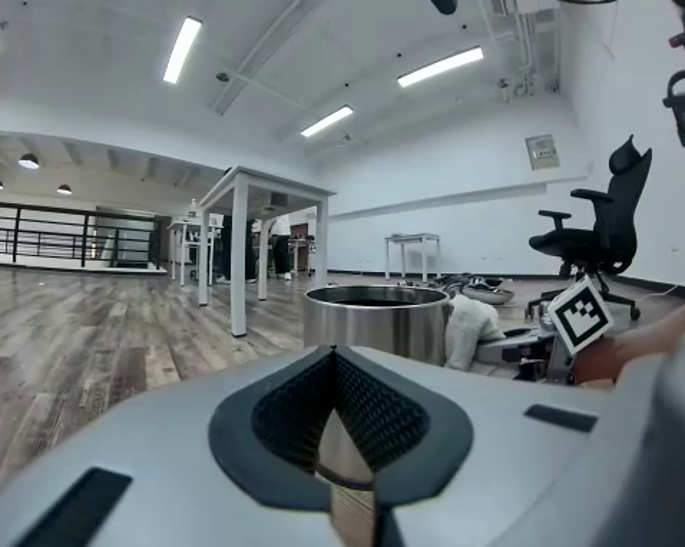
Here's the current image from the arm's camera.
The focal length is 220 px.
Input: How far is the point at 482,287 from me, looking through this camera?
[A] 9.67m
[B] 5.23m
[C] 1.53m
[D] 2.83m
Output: C
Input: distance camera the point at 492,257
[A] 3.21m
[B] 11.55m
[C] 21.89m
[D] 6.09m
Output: A
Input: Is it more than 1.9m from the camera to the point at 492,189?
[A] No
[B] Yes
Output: B
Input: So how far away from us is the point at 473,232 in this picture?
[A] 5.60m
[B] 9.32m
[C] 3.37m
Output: C
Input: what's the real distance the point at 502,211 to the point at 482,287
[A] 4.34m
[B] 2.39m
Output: B
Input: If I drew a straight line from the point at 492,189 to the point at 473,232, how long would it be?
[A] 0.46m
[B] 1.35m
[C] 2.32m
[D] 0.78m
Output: D
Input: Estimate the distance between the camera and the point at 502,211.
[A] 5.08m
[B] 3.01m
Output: B
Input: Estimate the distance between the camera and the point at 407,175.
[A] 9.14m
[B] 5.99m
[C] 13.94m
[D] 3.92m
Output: D
